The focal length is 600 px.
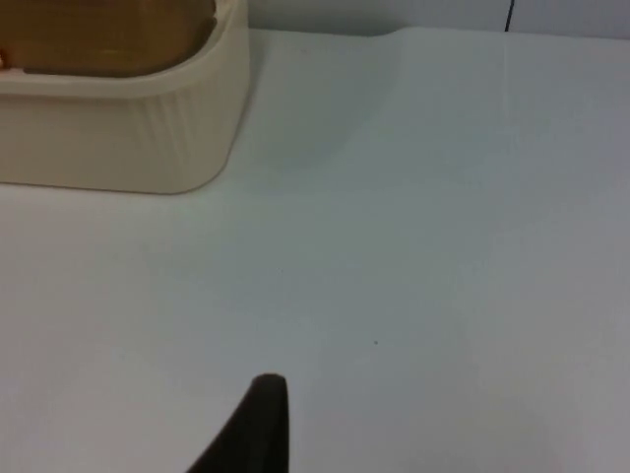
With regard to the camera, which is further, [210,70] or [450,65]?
[450,65]

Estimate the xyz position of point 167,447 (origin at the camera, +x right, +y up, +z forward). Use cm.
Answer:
(-9.7, -12.9, 40.1)

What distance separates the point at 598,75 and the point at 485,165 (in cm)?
20.9

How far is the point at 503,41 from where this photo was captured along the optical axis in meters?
0.724

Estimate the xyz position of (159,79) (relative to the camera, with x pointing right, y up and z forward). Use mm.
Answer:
(-114, 130, 449)

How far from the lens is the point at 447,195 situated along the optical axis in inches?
21.78

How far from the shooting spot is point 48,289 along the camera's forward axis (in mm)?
493

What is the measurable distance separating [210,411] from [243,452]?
1.145ft

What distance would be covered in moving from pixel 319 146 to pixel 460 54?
232mm

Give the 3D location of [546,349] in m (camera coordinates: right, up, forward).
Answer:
(0.170, -0.070, 0.443)

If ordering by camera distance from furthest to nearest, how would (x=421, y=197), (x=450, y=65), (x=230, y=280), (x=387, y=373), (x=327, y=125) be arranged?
(x=450, y=65) > (x=327, y=125) > (x=421, y=197) > (x=230, y=280) > (x=387, y=373)

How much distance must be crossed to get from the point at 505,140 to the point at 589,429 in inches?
12.02

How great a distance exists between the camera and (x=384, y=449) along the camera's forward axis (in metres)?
0.396

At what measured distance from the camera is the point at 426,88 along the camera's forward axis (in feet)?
2.183

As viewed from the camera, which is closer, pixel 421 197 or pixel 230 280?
pixel 230 280

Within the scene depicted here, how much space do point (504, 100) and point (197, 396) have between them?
0.449 meters

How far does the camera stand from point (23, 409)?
0.423 metres

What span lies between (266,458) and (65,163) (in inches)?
20.22

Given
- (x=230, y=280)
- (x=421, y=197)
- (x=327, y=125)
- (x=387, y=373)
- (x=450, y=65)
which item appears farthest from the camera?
(x=450, y=65)

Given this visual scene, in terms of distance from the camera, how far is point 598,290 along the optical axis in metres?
0.477

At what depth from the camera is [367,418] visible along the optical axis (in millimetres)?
411

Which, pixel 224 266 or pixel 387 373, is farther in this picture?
pixel 224 266

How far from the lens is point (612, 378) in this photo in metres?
0.426
